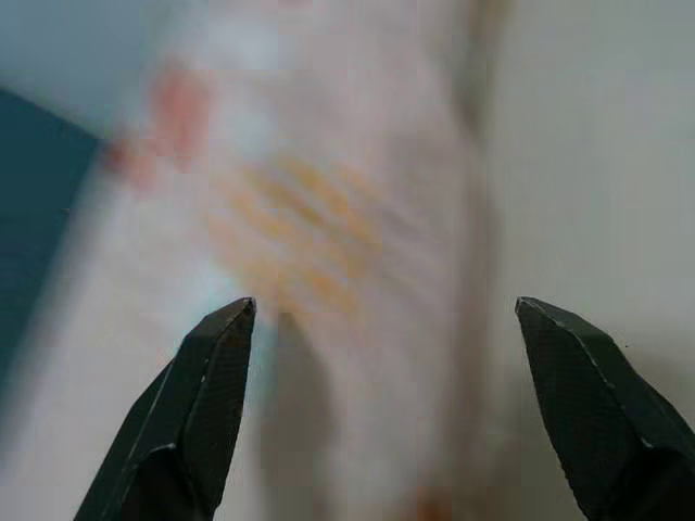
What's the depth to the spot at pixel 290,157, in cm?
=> 14.8 centimetres
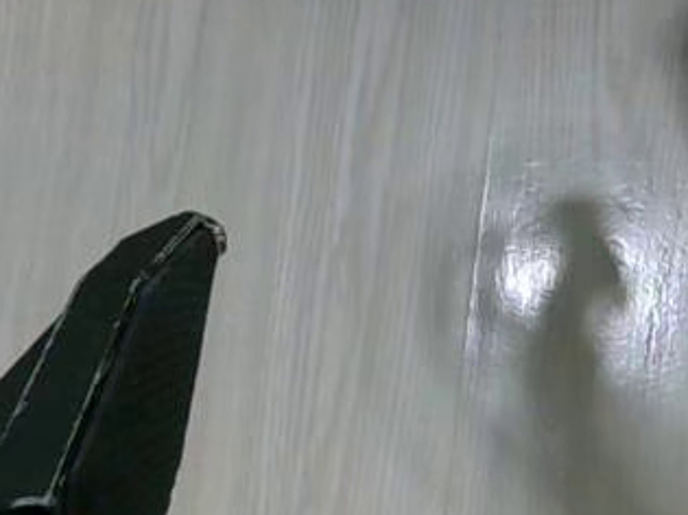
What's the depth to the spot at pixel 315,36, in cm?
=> 52.5 centimetres
